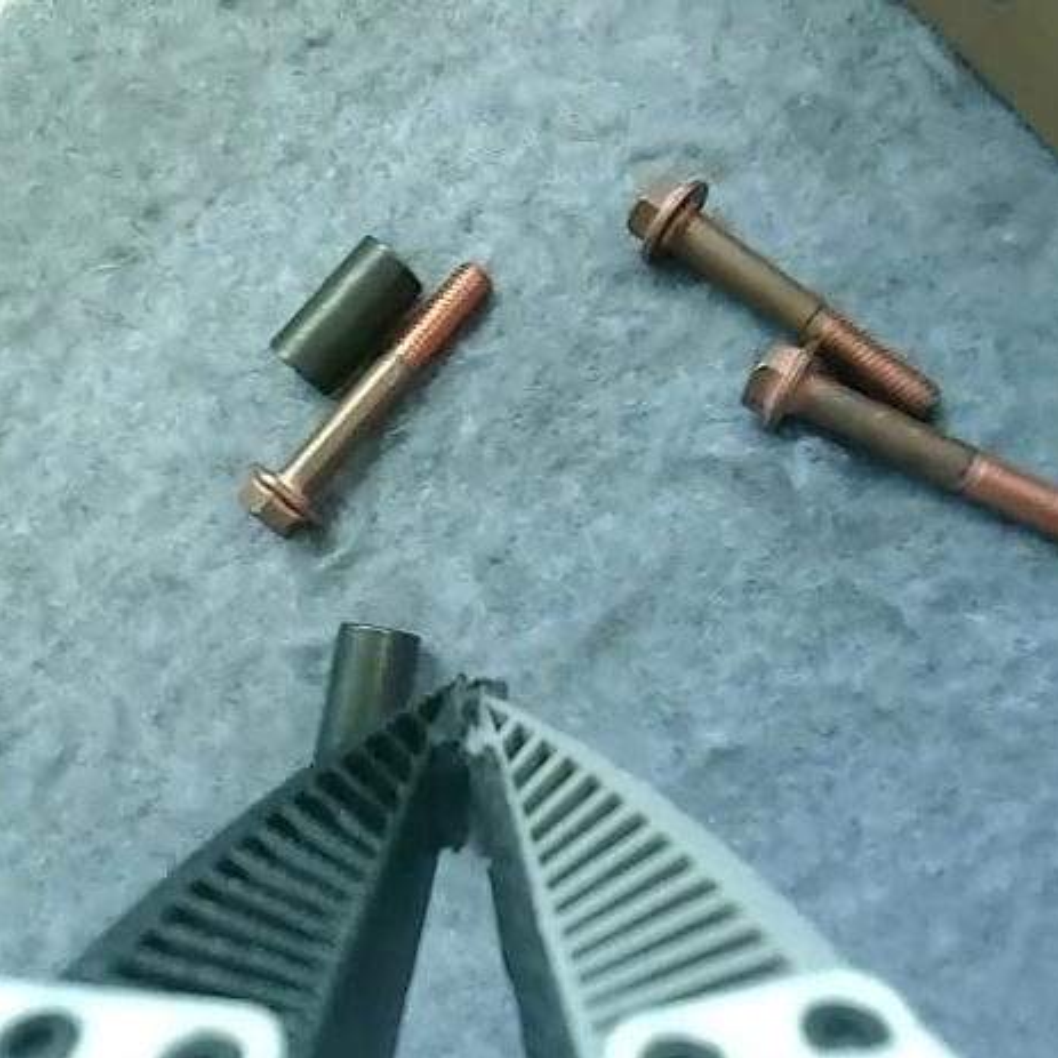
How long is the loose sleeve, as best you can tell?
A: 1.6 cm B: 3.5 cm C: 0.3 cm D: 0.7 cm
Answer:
B
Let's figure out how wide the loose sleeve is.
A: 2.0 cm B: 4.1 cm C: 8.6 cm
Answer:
A
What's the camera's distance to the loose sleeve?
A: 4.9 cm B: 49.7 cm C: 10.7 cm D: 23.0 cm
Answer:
D
